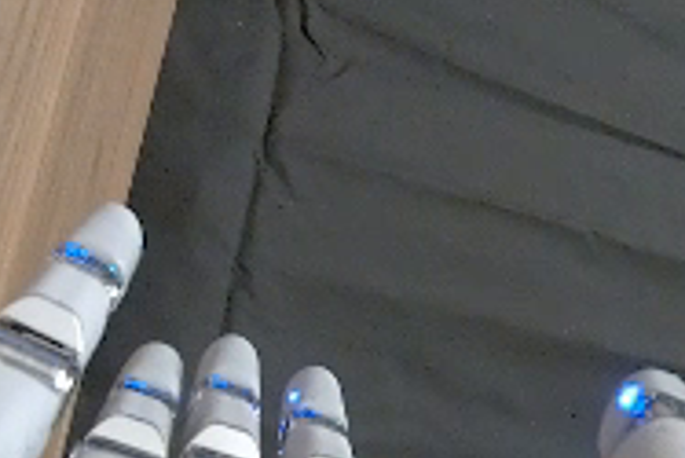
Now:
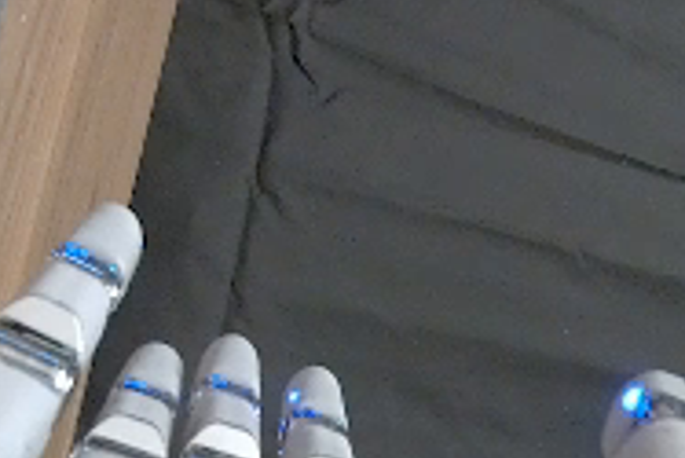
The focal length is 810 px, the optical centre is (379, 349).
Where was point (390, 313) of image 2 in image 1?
[396, 290]
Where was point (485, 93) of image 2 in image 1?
[496, 70]
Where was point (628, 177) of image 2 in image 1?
[639, 158]
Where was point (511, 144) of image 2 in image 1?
[521, 122]
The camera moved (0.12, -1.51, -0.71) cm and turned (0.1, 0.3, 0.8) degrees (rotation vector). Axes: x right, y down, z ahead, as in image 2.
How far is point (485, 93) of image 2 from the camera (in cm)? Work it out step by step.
In image 1: (496, 70)
Lens distortion: small, but non-square pixels can throw off triangulation
Estimated depth ≈ 68.3 cm
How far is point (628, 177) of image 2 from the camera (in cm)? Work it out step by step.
In image 1: (639, 158)
Lens distortion: small, but non-square pixels can throw off triangulation
Estimated depth ≈ 71.7 cm
